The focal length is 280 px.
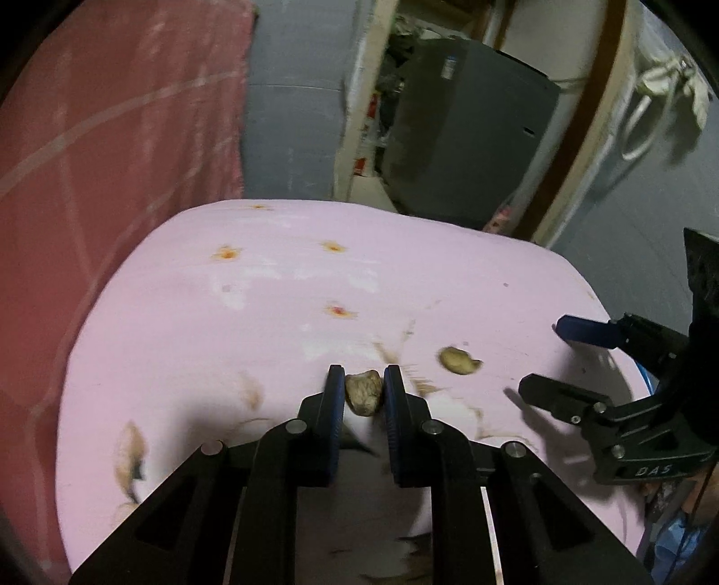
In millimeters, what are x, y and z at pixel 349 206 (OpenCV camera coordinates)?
(-10, -82, 223)

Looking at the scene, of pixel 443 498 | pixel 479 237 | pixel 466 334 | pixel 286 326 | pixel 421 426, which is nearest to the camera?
pixel 443 498

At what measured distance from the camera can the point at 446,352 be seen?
0.491 ft

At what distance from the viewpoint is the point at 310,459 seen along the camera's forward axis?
6.6 centimetres

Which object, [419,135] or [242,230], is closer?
[242,230]

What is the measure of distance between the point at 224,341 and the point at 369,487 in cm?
9.1

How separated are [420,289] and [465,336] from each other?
4.2 cm

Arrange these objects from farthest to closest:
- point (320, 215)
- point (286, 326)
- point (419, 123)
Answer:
1. point (419, 123)
2. point (320, 215)
3. point (286, 326)

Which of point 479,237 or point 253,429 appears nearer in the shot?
point 253,429

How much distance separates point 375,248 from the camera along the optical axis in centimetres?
19.1

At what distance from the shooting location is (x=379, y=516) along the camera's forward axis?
82 millimetres

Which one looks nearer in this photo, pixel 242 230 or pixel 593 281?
pixel 242 230

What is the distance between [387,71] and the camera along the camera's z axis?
1.067m

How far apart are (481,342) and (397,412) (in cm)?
9.6

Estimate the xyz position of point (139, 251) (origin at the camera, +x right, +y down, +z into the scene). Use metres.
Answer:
(-0.157, -0.037, 0.146)

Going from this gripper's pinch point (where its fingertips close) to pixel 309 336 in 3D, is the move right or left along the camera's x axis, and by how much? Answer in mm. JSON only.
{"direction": "left", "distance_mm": 25}

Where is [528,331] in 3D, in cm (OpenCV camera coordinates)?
(12.1, 2.0, 17.2)

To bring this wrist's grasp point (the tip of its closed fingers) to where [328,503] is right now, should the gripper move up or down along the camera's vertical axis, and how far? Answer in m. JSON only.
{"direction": "down", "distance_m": 0.039}

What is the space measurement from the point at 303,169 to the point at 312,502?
0.602m

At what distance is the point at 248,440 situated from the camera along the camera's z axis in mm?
91

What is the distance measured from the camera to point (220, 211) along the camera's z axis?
0.593ft

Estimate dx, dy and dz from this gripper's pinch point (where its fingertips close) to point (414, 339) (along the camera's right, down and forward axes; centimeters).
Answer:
(3.0, -1.4, 2.1)

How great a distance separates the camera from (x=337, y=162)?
55.1 cm

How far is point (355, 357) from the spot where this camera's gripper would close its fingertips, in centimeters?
0.9

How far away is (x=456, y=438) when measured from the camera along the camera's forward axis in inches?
2.71

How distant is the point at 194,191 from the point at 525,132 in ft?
3.866

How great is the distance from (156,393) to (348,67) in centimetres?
57.7
